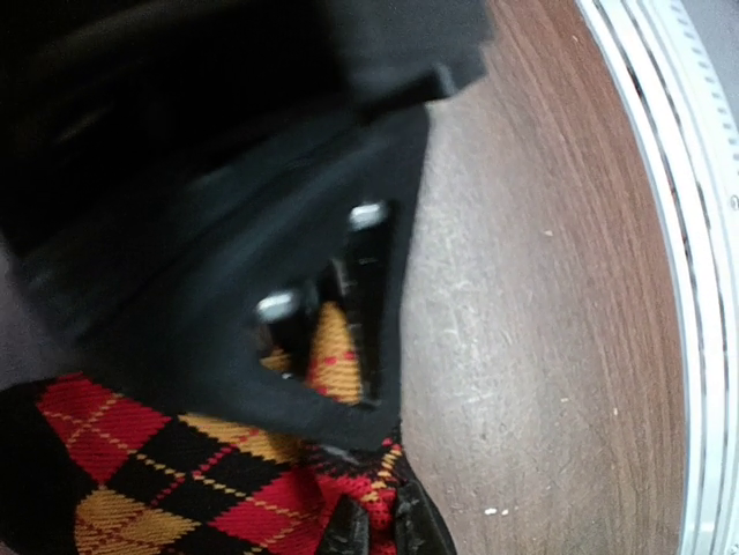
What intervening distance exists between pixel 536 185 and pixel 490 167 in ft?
0.067

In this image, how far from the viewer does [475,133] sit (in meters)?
0.129

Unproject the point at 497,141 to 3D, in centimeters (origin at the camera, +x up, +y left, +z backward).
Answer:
(5.4, -4.3, -13.1)

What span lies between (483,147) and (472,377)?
8.1 cm

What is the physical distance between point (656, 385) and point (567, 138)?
0.122 m

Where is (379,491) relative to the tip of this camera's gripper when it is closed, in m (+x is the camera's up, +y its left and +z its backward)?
(0.007, 0.001, 0.012)

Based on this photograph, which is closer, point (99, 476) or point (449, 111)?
point (99, 476)

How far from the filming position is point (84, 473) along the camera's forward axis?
0.300 feet

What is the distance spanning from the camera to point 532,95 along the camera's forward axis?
135 millimetres

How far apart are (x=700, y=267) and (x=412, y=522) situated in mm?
195

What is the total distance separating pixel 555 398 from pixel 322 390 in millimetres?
96

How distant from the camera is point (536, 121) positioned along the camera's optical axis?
13.5cm

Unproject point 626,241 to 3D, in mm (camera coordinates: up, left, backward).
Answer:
(21, -107, -145)

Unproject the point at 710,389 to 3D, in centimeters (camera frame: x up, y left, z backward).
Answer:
(-5.7, -19.0, -16.2)

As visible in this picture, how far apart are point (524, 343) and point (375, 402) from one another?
67 millimetres

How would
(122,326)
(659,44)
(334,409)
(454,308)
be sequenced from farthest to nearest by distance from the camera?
(659,44)
(454,308)
(334,409)
(122,326)

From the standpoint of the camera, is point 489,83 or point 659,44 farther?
point 659,44

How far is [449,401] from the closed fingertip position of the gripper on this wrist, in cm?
4.3

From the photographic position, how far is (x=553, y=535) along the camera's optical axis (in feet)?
0.452

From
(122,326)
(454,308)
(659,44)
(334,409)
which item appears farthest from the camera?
(659,44)

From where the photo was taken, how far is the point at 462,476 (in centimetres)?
12.7

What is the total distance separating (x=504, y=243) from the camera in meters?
0.131

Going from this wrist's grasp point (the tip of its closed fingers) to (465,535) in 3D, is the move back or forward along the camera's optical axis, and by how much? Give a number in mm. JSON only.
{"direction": "forward", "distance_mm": 35}

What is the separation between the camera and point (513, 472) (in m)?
0.132

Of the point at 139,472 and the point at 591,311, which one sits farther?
the point at 591,311

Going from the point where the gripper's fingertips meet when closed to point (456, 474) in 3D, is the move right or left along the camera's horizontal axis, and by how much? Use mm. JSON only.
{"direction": "right", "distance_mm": 27}

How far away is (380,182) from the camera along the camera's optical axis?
0.065 meters
